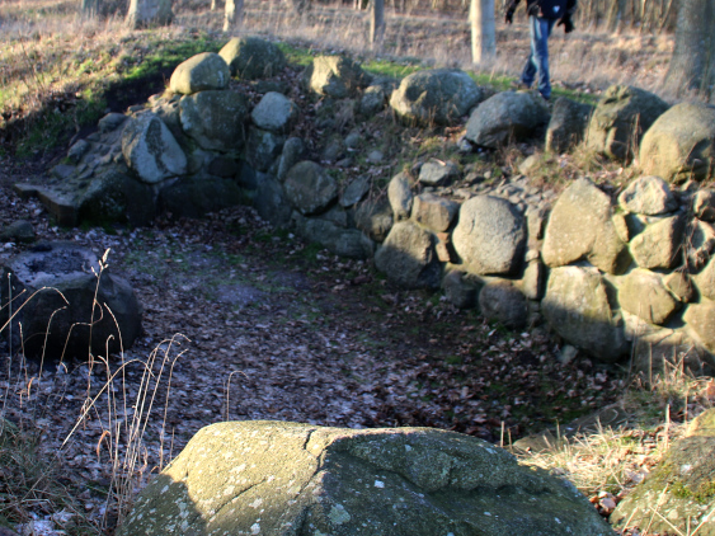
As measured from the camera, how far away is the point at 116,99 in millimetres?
9282

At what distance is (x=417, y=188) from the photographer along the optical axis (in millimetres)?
7494

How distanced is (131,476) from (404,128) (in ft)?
19.7

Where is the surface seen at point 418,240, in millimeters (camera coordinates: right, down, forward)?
(622, -294, 7253)

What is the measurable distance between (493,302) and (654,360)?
1470 mm

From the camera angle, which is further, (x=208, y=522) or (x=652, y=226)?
(x=652, y=226)

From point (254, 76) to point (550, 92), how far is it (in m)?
3.89

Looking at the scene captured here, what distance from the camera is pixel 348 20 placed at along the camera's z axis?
19.4 m

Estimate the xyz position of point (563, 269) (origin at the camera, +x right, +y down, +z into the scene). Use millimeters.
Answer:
(1831, 9, 6388)

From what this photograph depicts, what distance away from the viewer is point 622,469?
3.63 metres

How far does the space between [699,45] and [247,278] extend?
786 cm

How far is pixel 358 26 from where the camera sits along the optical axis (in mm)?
19034

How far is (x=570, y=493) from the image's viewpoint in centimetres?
276

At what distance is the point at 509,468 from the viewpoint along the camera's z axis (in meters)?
2.75

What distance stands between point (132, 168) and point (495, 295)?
4627 millimetres

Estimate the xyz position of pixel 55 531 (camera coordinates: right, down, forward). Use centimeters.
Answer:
(-123, 107, 265)

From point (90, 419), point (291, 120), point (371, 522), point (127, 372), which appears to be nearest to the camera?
point (371, 522)

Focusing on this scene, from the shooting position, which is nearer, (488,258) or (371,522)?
(371,522)

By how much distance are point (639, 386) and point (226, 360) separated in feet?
10.9

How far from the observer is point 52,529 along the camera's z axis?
268 cm

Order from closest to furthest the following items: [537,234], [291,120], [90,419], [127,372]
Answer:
[90,419]
[127,372]
[537,234]
[291,120]

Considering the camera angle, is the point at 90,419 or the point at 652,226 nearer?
the point at 90,419

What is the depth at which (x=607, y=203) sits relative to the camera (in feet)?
20.3
